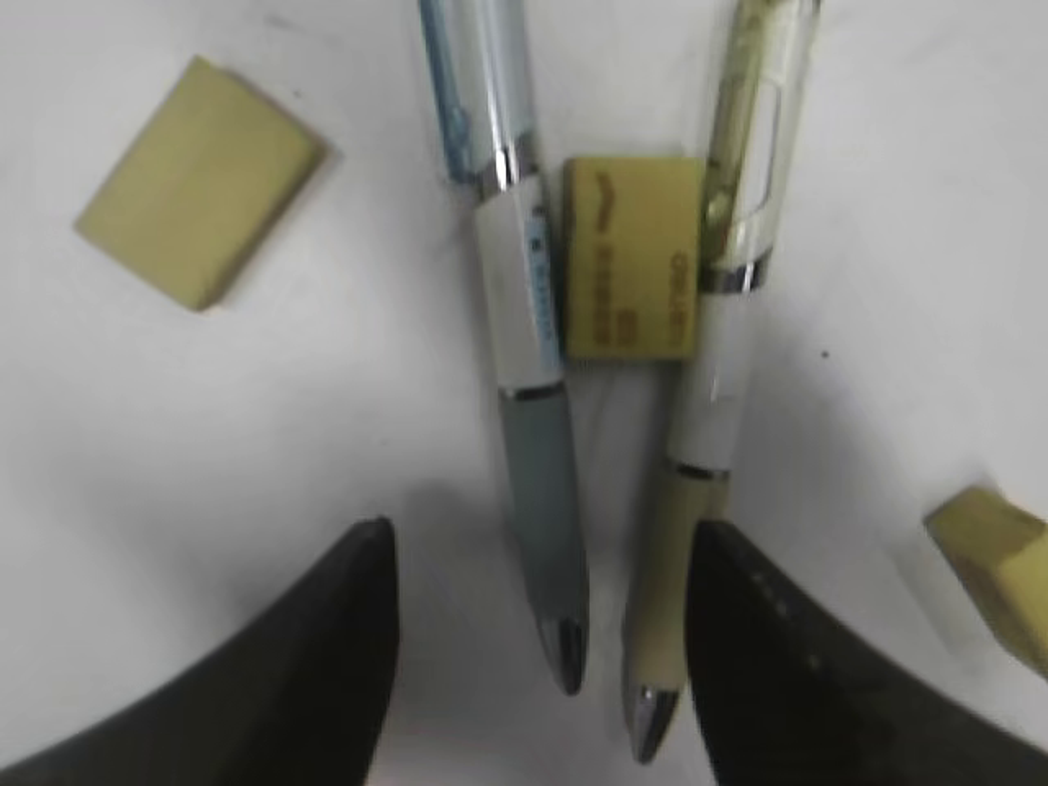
what's the real distance the tan eraser at (631,252) to the blue-grey pen at (524,362)
Roughly 2.6 cm in a straight line.
Could you tell me the width of the tan eraser?
I'd estimate 2.3 cm.
How big is the tan eraser along its longest side?
Around 3.4 cm, longest side.
Depth of the white pen at (716,395) from the viewer?
About 14.4 cm.
